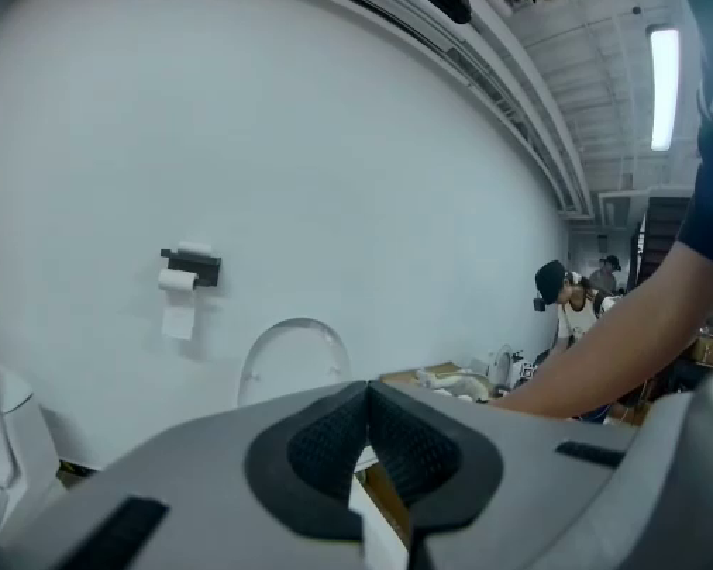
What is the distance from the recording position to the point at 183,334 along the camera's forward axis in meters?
0.534

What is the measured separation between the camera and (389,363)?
989mm

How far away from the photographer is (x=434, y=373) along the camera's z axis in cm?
104.3

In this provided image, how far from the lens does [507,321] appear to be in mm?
1569

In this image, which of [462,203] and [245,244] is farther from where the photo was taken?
[462,203]

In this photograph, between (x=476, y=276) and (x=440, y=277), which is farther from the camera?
(x=476, y=276)

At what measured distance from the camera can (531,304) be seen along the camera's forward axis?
72.99 inches

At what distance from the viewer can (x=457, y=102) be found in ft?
3.430

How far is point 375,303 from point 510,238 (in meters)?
1.359

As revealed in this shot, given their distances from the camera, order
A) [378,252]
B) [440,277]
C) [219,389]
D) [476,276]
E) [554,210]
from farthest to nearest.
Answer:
[554,210], [476,276], [440,277], [378,252], [219,389]

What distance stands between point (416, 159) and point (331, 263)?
0.678 meters

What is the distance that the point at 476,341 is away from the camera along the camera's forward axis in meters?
1.344

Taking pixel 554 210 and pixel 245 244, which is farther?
pixel 554 210

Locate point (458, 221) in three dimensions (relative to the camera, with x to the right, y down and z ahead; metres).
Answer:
(0.585, -0.364, 1.117)

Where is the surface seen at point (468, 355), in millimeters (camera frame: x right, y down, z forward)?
(760, 486, 1313)

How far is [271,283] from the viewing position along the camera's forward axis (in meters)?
0.704

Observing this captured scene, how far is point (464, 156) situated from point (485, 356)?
1.276 metres

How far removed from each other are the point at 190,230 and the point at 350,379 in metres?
0.698

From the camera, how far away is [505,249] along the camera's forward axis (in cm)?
142.6

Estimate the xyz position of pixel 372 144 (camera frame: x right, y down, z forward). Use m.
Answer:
(0.067, -0.610, 0.815)

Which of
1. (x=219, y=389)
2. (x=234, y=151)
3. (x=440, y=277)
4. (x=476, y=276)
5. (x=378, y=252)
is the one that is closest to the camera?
(x=234, y=151)

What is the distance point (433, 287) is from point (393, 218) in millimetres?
421

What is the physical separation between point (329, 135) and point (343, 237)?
0.411 metres
